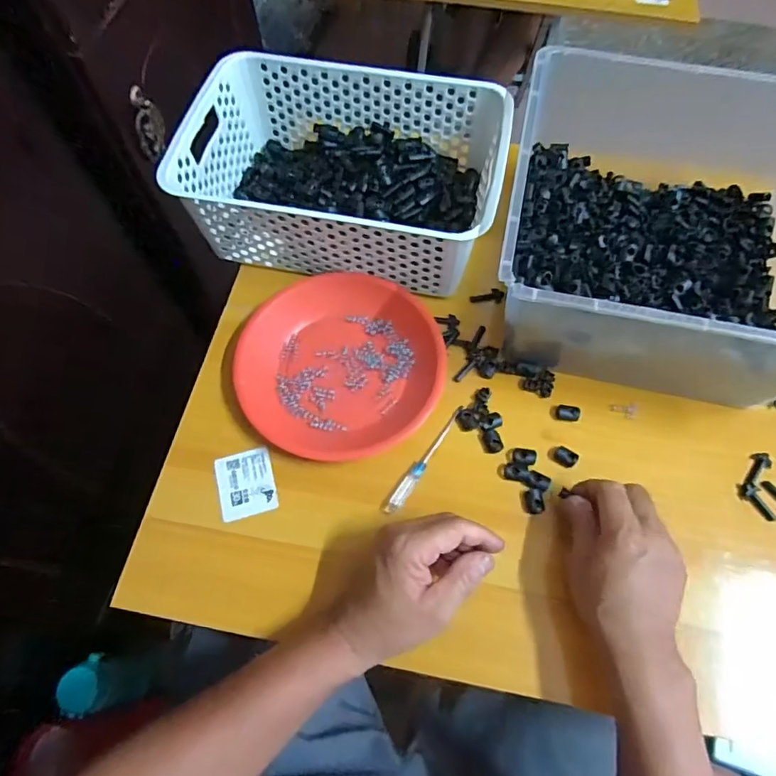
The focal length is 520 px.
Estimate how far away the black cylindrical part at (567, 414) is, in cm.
49.2
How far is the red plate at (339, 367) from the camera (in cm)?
50.6
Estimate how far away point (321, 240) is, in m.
0.497
